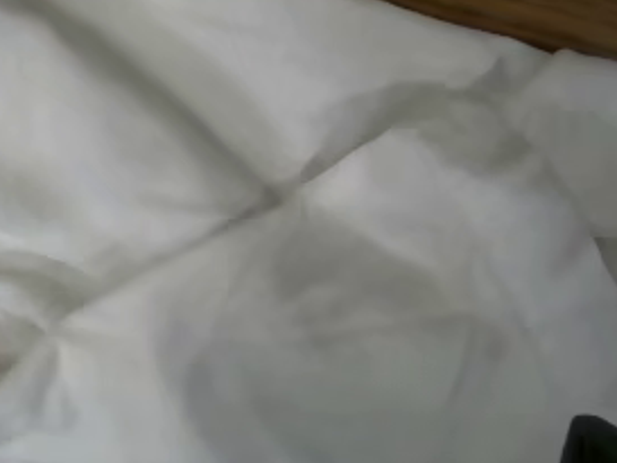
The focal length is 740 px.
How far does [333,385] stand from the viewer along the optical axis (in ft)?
0.652

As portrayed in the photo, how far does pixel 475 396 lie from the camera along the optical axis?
20.2cm

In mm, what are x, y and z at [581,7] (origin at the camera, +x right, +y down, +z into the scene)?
(66, -54, 182)

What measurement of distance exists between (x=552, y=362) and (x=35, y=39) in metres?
0.155

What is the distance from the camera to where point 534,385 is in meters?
0.202

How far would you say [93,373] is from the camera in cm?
19.2

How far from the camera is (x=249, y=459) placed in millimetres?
199

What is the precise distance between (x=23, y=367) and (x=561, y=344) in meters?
0.141

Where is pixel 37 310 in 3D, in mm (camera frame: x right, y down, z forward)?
(-72, 21, 189)

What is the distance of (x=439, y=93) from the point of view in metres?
0.180

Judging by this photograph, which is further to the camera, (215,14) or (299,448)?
(299,448)

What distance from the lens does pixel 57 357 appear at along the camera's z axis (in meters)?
0.191

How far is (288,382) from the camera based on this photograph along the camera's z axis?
19.7 cm

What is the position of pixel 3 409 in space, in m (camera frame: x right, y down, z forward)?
(-0.081, 0.048, 0.190)

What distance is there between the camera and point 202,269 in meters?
0.188

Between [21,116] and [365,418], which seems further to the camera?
[365,418]

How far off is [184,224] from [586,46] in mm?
109

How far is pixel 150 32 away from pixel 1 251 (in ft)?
0.227

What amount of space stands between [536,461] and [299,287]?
8.1 centimetres

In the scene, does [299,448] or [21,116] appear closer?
[21,116]

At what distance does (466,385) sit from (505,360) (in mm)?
12
